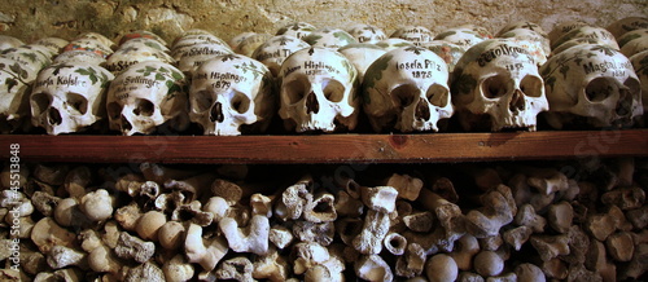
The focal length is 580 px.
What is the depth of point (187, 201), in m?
0.957
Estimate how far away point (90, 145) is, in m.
0.909
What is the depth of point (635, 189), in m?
0.967
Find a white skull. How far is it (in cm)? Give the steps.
Position in the image: (591, 88)
Edges: (543, 78), (640, 97)
Apparent size = √((640 − 543)² + (97 − 78)²) = 99 px
True size ≈ 15.5 cm
Depth = focal length × true size ÷ apparent size = 580 × 15.5 ÷ 99 = 90.8 cm
